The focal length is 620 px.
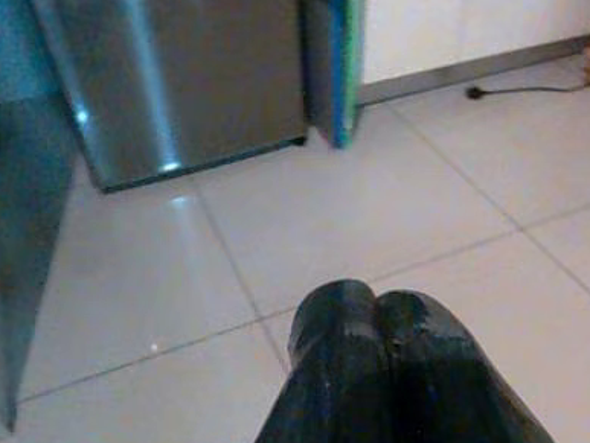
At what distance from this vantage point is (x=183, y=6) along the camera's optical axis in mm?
1165

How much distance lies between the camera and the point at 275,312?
3.446 ft

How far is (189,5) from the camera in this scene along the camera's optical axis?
45.97 inches

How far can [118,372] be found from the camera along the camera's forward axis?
3.204ft

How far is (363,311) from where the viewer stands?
0.278 ft

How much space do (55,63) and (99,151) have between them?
19.3 centimetres

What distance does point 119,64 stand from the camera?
118.0 cm

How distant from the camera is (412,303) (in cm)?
8.7

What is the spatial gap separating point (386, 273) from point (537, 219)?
335mm

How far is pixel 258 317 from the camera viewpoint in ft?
3.42

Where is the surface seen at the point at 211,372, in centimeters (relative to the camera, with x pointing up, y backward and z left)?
(-23.5, -96.4, 13.1)

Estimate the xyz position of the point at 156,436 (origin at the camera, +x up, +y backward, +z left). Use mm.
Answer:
(-309, -889, 199)

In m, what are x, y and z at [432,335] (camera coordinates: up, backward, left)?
(-0.014, -0.077, -0.017)

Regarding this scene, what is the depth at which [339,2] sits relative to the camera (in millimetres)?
1188
